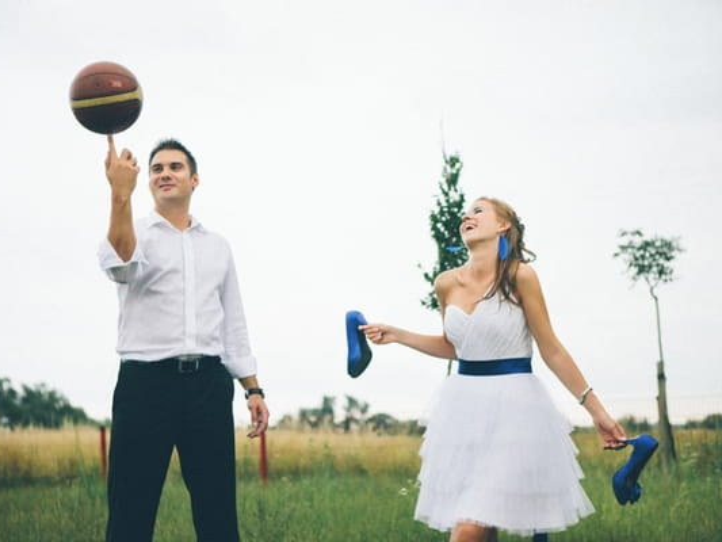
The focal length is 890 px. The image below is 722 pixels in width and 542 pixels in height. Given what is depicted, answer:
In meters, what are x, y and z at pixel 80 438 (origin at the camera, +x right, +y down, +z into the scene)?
(-4.75, 2.83, 15.00)

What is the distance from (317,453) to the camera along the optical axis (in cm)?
1423

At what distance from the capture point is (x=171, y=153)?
4480 millimetres

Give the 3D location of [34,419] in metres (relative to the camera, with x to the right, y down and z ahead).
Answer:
(-12.46, 5.66, 33.78)

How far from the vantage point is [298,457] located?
1434 cm

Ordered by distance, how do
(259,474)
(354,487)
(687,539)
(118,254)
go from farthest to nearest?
(259,474) > (354,487) > (687,539) > (118,254)

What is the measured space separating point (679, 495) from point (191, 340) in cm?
697

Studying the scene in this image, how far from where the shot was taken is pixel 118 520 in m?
4.05

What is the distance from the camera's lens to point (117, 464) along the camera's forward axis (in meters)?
4.04

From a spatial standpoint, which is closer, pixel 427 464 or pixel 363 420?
pixel 427 464

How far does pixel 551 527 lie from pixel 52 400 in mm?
34302

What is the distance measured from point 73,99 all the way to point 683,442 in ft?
39.6

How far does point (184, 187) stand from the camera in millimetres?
4434

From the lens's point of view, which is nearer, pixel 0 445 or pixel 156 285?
pixel 156 285

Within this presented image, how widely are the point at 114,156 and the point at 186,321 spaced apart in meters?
0.83

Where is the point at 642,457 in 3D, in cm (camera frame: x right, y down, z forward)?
(138, 92, 439)

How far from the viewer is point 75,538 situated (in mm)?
7866

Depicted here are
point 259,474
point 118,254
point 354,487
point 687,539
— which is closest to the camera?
point 118,254

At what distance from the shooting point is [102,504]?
9776 mm

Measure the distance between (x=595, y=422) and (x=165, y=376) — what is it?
2.07 meters

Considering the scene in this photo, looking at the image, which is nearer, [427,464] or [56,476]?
[427,464]

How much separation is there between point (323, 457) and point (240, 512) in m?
5.61

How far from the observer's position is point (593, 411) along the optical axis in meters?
4.33
